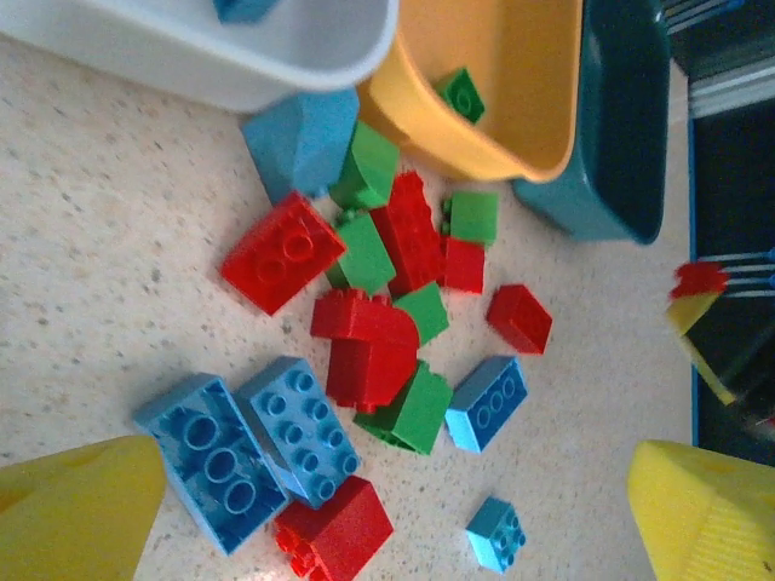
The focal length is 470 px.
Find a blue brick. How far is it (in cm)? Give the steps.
Position in the image: (222, 478)
Opposite edges: (172, 390), (254, 531)
Apparent span = sqrt((254 - 172)^2 + (531 - 390)^2) = 163 px
True span ≈ 6.6 cm
Distance = focal length * true span / apparent span = 470 * 6.6 / 163 = 19.0 cm
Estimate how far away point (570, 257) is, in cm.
42.8
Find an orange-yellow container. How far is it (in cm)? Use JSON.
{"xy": [517, 47], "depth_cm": 33.9}
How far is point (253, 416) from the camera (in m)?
0.20
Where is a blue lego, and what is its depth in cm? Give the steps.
Position in the image: (493, 390)
Opposite edges: (453, 440), (516, 360)
Apparent span = sqrt((516 - 453)^2 + (440 - 360)^2) = 102 px
True span ≈ 7.0 cm
Distance = focal length * true span / apparent span = 470 * 7.0 / 102 = 32.3 cm
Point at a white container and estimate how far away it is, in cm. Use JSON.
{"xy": [167, 45], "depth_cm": 13.8}
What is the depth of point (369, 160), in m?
0.23
